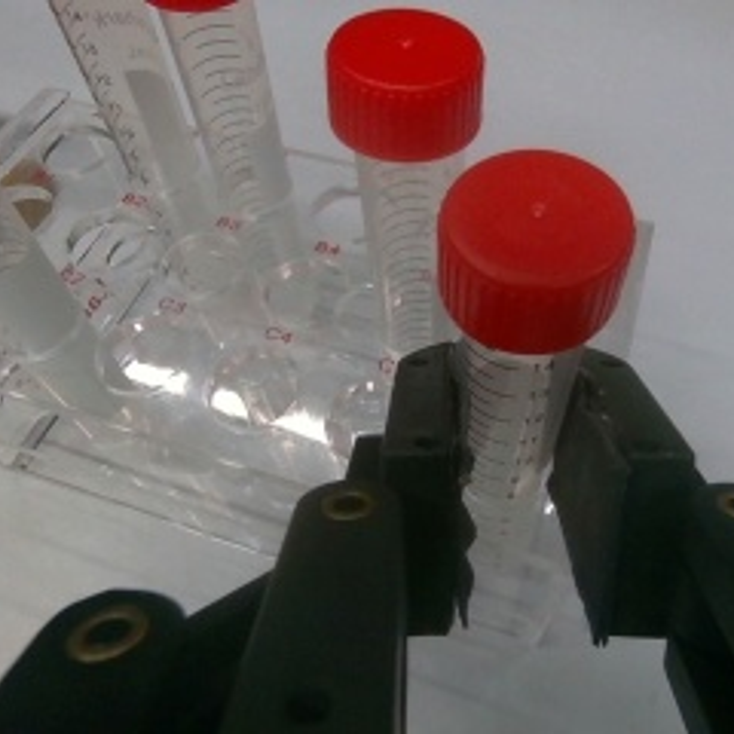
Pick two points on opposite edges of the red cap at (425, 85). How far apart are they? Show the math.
True size: about 2.0 cm
Endpoints: (328, 85), (481, 85)
Size in pixels = 481 - 328 = 153 px
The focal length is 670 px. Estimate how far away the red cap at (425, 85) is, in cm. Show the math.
Distance = focal length * true size / size in pixels = 670 * 2.0 / 153 = 8.8 cm
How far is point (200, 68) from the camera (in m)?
0.119
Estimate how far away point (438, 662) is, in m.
0.164
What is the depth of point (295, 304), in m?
0.137
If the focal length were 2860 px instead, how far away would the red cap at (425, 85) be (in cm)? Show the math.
Distance = focal length * true size / size in pixels = 2860 * 2.0 / 153 = 37.4 cm
